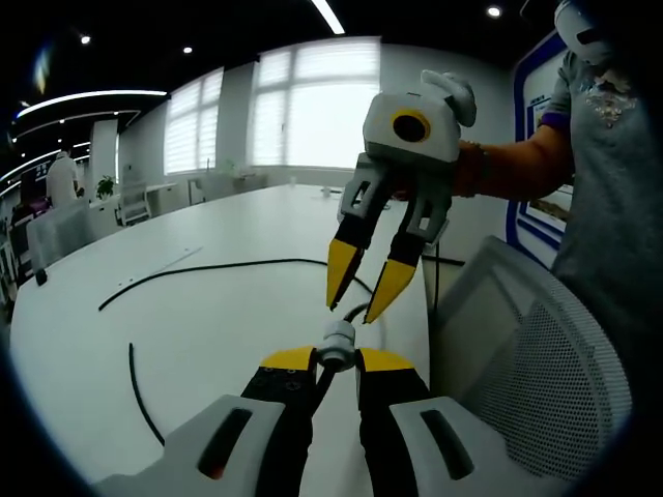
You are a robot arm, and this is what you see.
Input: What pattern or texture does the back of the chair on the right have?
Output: Perforated mesh, lots of small holes.
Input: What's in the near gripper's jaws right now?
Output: A small grey-white fitting with a black cable through it.
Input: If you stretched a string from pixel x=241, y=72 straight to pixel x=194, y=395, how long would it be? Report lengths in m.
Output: 3.933
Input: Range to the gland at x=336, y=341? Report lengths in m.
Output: 0.108
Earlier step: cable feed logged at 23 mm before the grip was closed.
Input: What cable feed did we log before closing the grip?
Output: The logged cable feed was 23 mm.
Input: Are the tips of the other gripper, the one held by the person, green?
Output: No, they're yellow.
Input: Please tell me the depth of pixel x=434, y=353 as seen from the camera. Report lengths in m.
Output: 0.281
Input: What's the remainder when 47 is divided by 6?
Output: The remainder is 5, since 6 times 7 is 42.
